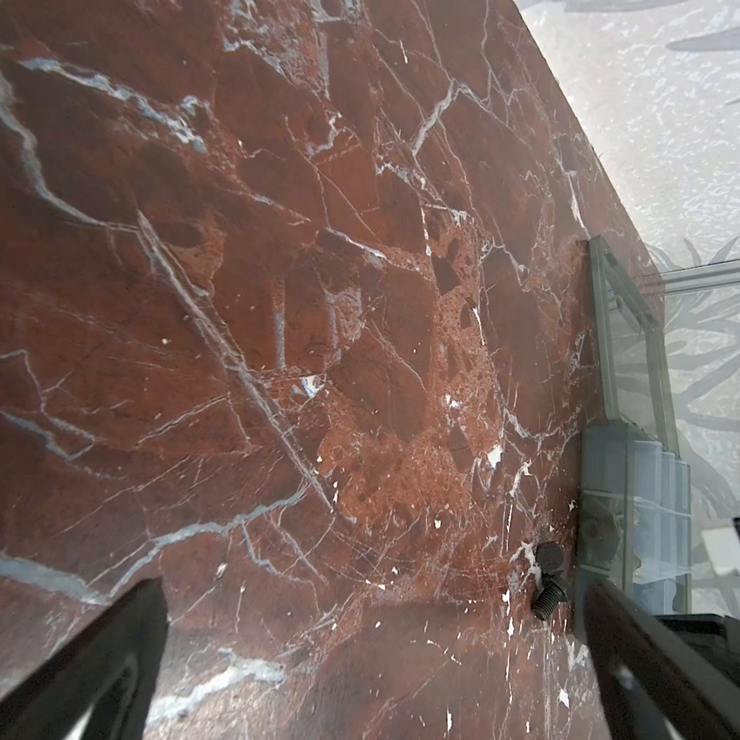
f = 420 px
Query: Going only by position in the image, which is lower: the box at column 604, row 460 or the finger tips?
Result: the finger tips
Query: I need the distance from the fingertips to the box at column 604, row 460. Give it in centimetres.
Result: 39.0
